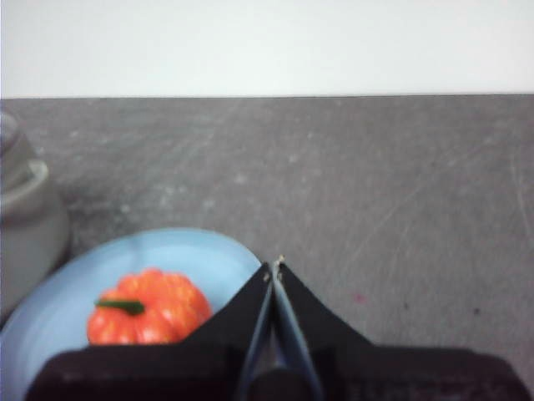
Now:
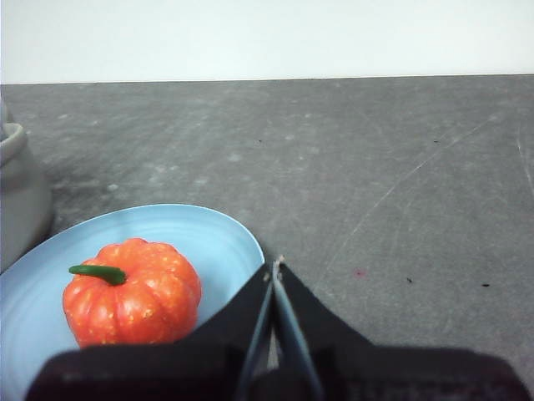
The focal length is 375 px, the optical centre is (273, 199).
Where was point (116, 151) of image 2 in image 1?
[127, 171]
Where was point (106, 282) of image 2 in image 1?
[126, 313]
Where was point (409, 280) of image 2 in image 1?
[405, 305]
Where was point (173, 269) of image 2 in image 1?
[187, 299]
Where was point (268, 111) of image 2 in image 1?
[272, 130]
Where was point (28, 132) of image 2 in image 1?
[42, 151]
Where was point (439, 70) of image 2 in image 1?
[437, 89]
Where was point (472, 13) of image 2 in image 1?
[470, 35]
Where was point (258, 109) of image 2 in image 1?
[262, 128]
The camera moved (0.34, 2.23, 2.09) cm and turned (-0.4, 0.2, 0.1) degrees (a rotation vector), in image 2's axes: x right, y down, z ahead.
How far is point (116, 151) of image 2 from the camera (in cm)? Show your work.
Match in image 1: (127, 171)
Lens distortion: small
With the camera's turn undone = (127, 171) rotated by (0.4, -0.2, -0.1) degrees = (125, 169)
Shift in y = 169 − 151 = 18 px
Pixels from centre = 169 − 199 = -30 px
Depth = (focal length × move down − pixels from centre × move ahead) ÷ shift = (375 × 2.23 − (-30) × 2.09) ÷ 18 = (836.25 − (-62.7)) ÷ 18 = 898.95 ÷ 18 = 49.9 cm
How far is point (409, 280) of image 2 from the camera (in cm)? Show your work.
Match in image 1: (405, 305)
Lens distortion: small
With the camera's turn undone = (405, 305) rotated by (0.4, -0.2, -0.1) degrees = (403, 302)
Shift in y = 302 − 280 = 22 px
Pixels from centre = 302 − 199 = 103 px
Depth = (focal length × move down − pixels from centre × move ahead) ÷ shift = (375 × 2.23 − 103 × 2.09) ÷ 22 = (836.25 − 215.27) ÷ 22 = 620.98 ÷ 22 = 28.2 cm
